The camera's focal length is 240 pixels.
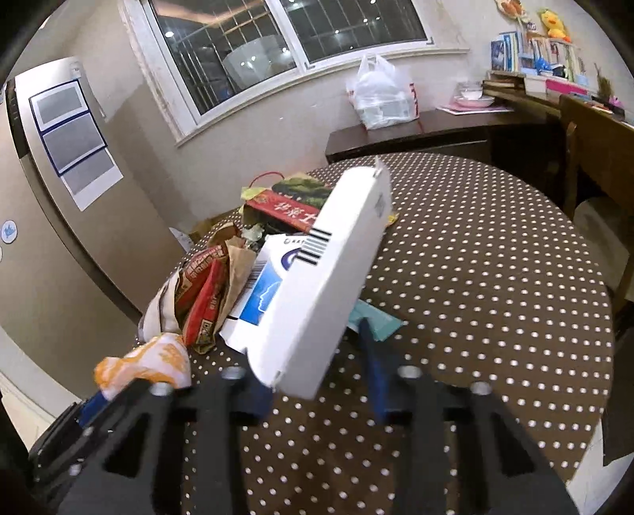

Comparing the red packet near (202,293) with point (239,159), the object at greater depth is point (239,159).
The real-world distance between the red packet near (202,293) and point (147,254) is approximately 0.945m.
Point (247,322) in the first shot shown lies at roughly 0.185m from the camera.
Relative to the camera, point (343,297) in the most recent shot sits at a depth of 0.084m.
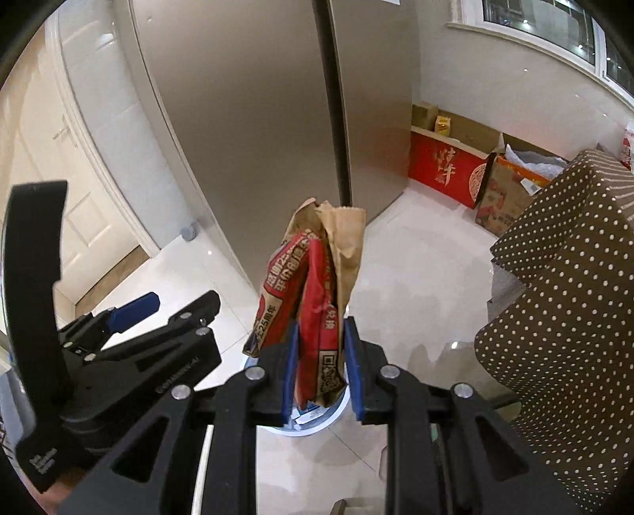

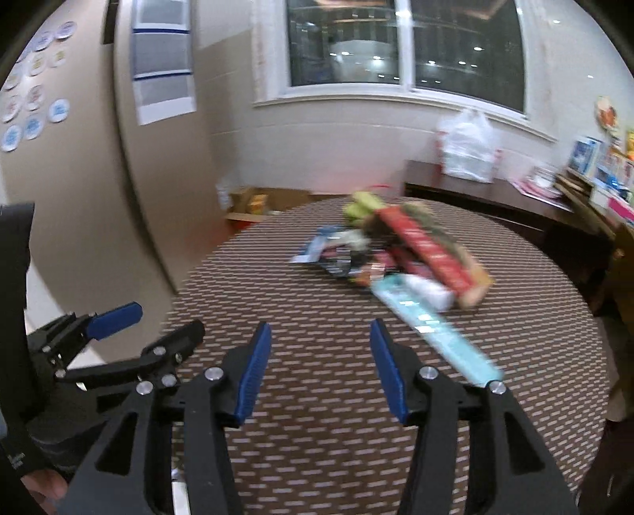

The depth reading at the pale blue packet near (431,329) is 0.197m.
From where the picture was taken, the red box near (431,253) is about 0.230m away.
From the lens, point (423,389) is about 0.069m away.
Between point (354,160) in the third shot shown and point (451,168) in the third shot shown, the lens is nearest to point (451,168) in the third shot shown.
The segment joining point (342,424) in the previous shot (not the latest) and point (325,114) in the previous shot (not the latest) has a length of 0.860m.
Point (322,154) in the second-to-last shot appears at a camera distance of 0.658m.
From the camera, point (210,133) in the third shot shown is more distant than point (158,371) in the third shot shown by 1.200m.
